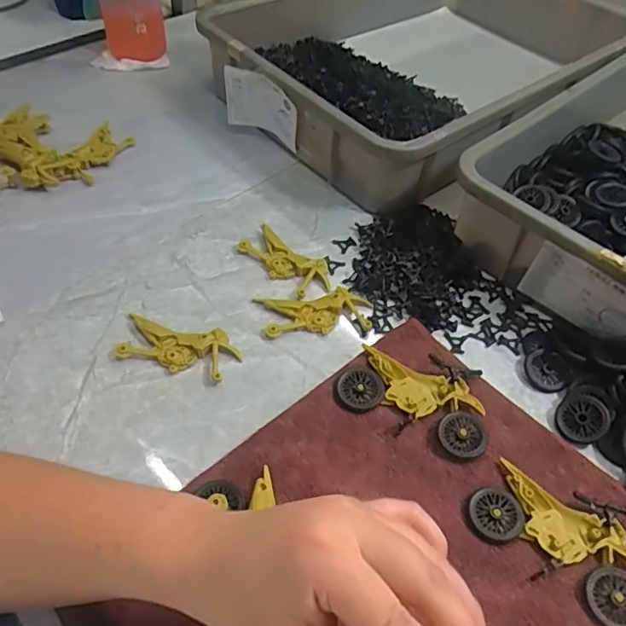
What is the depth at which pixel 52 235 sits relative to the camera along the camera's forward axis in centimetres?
56.5

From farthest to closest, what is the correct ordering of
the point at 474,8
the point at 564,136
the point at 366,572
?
the point at 474,8
the point at 564,136
the point at 366,572

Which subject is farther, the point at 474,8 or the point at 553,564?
the point at 474,8

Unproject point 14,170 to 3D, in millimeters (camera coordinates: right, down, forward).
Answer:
(-326, -156, 604)

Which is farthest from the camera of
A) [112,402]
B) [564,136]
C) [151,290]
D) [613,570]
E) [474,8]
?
[474,8]

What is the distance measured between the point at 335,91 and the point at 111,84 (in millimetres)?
342

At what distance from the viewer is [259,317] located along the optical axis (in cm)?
50.3

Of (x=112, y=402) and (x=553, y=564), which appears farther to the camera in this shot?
(x=112, y=402)

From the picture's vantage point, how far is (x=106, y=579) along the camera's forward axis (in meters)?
0.263

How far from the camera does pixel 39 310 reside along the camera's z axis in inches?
19.36

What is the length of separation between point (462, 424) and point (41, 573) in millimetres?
295

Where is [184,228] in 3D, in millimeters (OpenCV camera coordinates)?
(-133, -88, 573)

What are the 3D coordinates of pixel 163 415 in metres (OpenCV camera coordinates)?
(-0.117, 0.081, 0.434)

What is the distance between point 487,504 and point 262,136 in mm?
489

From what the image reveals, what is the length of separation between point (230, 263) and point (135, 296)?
9.6cm

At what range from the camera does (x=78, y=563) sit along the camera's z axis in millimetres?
264

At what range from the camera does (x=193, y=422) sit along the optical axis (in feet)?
1.414

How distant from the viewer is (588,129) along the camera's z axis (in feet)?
2.188

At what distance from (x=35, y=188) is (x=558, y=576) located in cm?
60.6

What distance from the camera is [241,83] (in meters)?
0.625

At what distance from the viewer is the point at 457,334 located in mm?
503

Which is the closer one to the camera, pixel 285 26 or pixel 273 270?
pixel 273 270

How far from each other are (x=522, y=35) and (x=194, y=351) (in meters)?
0.949
